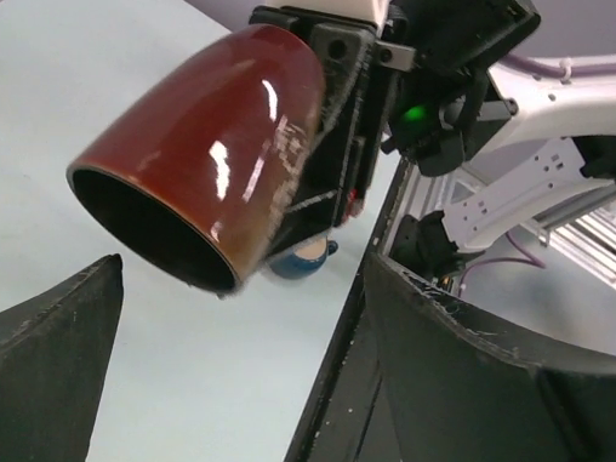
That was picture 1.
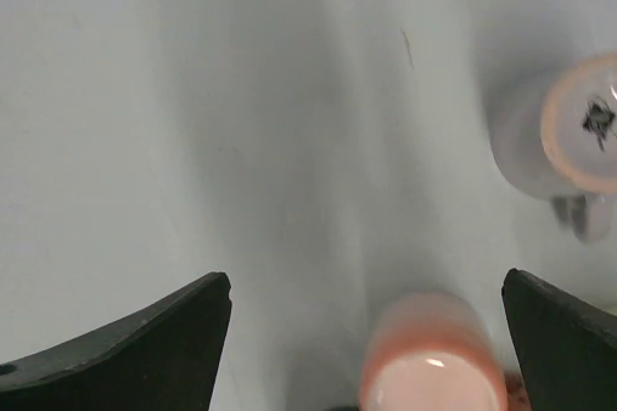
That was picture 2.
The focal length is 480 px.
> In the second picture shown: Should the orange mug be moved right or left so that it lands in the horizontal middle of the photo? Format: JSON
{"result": "left"}
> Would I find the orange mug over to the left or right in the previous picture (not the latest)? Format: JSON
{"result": "left"}
